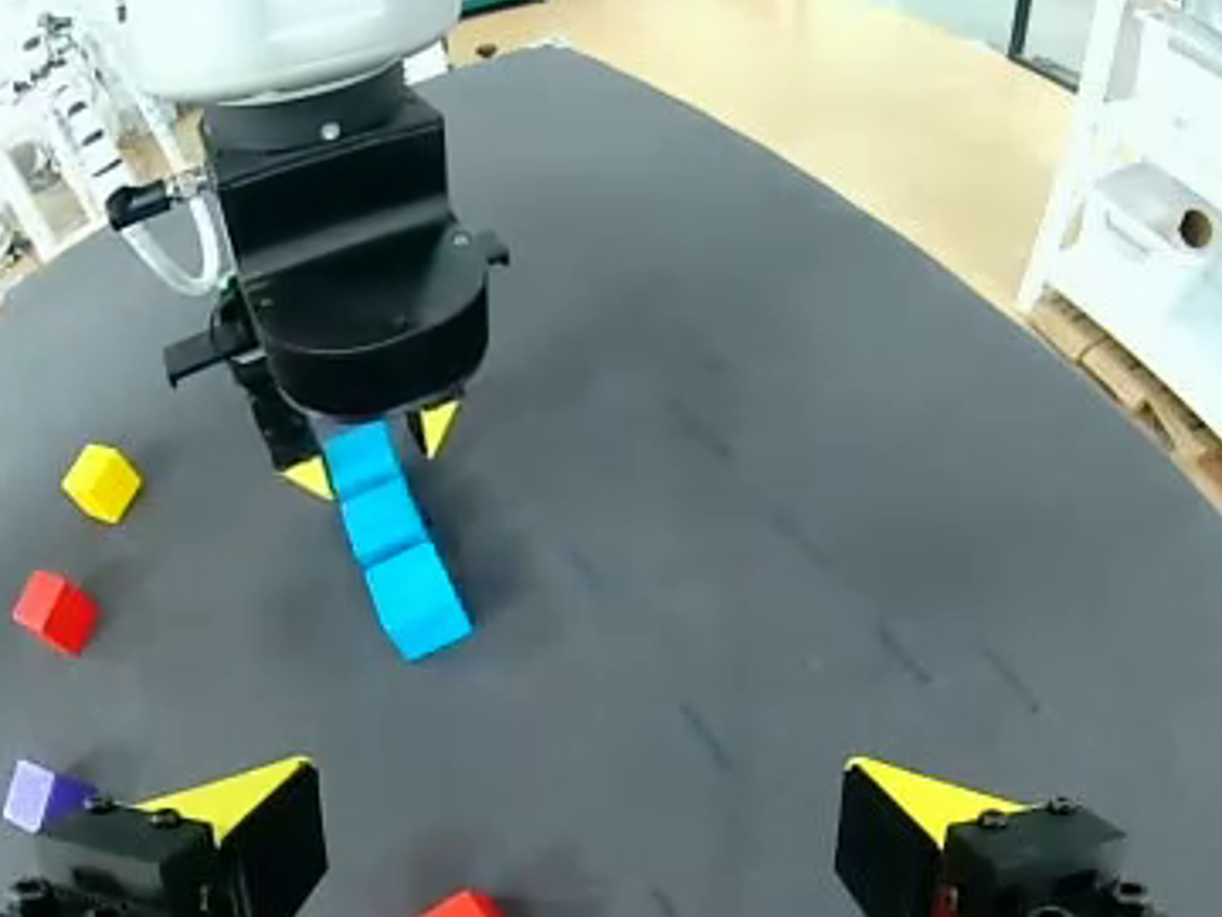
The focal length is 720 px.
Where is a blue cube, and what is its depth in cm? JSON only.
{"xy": [415, 596], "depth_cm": 26.5}
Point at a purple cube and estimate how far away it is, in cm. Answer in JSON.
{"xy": [45, 796], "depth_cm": 21.7}
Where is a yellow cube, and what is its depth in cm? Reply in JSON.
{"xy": [103, 477], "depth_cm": 32.4}
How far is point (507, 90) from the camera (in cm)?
60.3
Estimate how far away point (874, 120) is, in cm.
204.0
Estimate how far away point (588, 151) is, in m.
0.51
